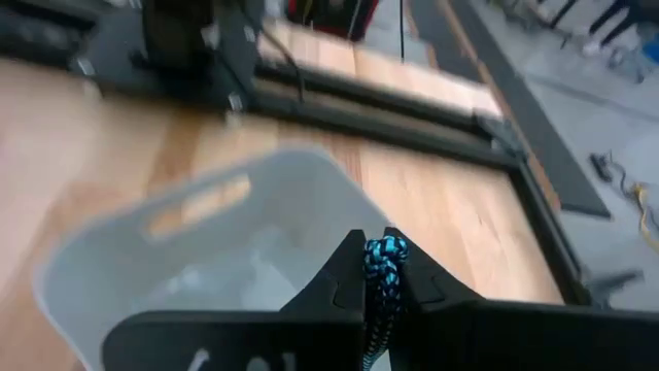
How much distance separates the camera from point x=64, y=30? approximately 266 millimetres
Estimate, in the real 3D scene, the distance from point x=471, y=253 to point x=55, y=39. approximately 377 millimetres
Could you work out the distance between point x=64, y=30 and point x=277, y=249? approximately 249 millimetres
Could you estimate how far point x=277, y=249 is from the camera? approximately 227 millimetres
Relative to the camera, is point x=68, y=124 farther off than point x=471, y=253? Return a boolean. false
